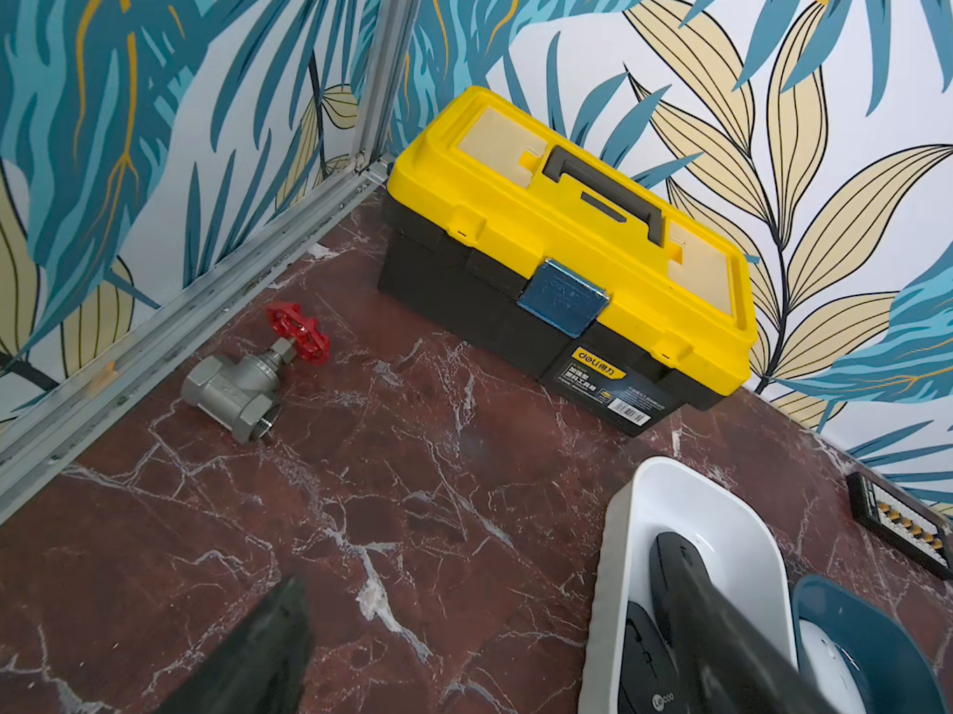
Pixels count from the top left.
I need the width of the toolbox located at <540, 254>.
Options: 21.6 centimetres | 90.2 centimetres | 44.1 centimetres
21.6 centimetres
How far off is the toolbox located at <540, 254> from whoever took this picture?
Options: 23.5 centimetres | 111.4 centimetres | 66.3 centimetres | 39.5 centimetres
39.5 centimetres
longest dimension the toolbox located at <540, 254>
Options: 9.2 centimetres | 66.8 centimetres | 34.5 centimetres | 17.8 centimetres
34.5 centimetres
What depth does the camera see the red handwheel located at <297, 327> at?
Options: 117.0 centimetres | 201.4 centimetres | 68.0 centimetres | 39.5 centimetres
39.5 centimetres
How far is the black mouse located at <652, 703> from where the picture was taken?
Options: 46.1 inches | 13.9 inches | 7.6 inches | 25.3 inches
13.9 inches
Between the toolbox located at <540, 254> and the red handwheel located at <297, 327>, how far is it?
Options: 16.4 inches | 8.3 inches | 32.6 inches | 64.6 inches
8.3 inches
